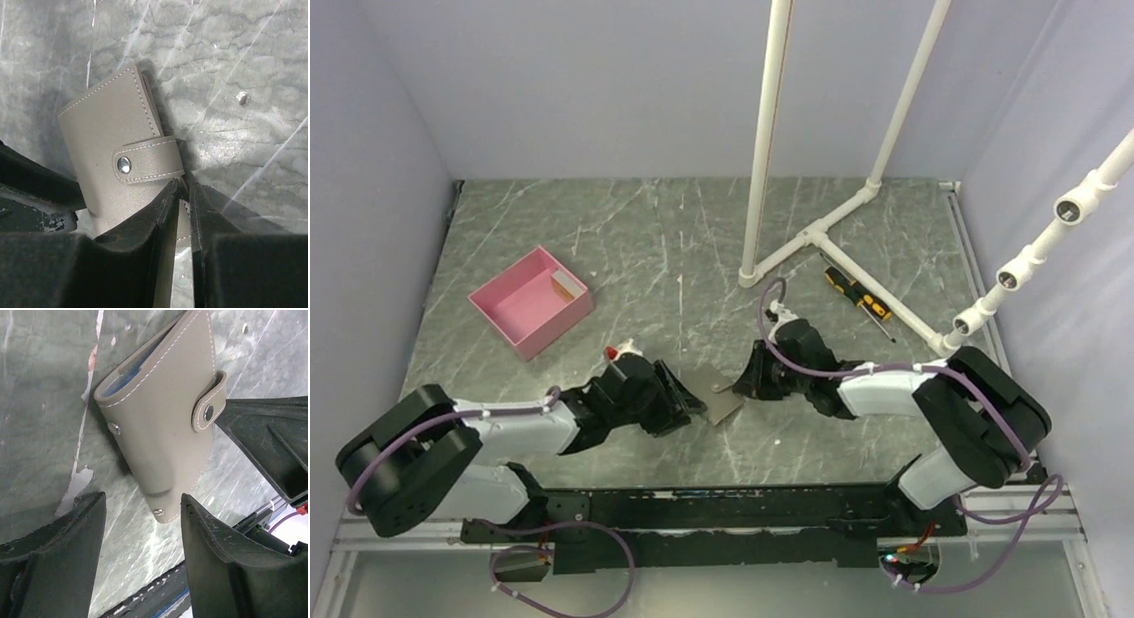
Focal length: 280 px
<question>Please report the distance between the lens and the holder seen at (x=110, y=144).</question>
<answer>17.0 centimetres</answer>
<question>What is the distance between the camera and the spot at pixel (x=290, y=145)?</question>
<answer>11.2 centimetres</answer>
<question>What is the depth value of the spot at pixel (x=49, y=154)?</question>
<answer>26.1 centimetres</answer>
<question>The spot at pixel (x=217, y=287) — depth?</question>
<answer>2.9 centimetres</answer>
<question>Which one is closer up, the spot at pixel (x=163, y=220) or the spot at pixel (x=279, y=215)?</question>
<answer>the spot at pixel (x=163, y=220)</answer>
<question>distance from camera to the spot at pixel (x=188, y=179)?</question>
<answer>15.5 centimetres</answer>
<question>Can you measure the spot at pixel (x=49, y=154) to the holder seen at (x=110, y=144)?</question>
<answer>11.2 centimetres</answer>
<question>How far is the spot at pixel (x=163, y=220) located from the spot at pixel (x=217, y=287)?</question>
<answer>6.2 centimetres</answer>
